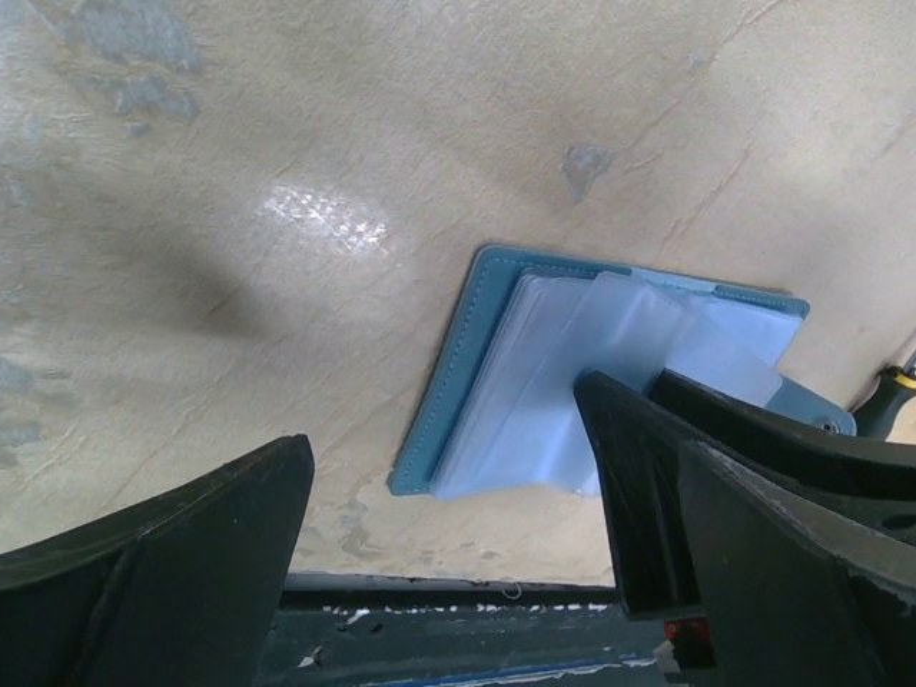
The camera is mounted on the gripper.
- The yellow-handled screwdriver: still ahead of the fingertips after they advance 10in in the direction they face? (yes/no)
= no
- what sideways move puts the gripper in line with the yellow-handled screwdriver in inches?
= right by 8.6
